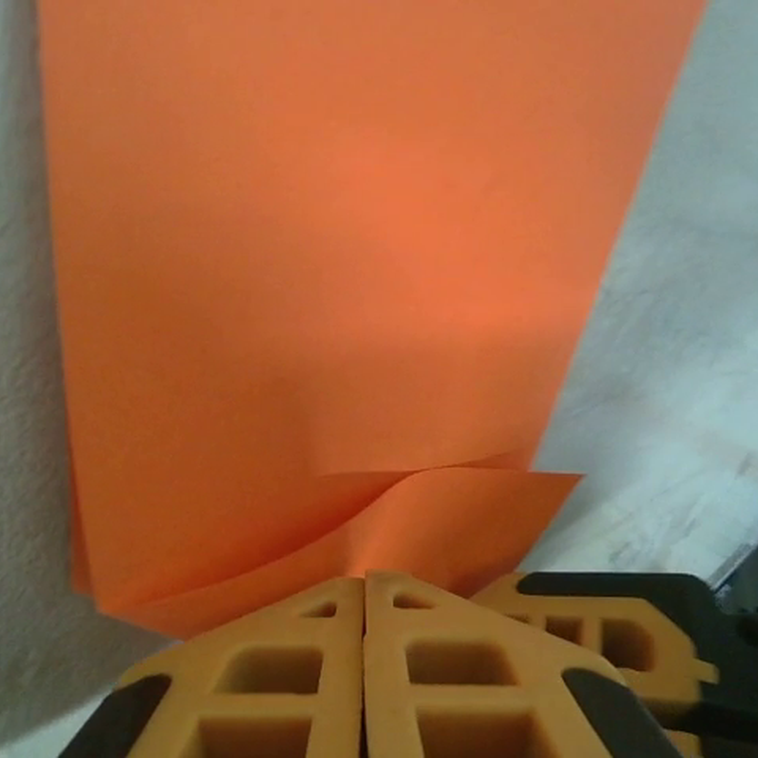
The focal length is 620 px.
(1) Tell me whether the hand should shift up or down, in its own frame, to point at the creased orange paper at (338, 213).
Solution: up
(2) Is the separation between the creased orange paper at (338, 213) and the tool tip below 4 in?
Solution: yes
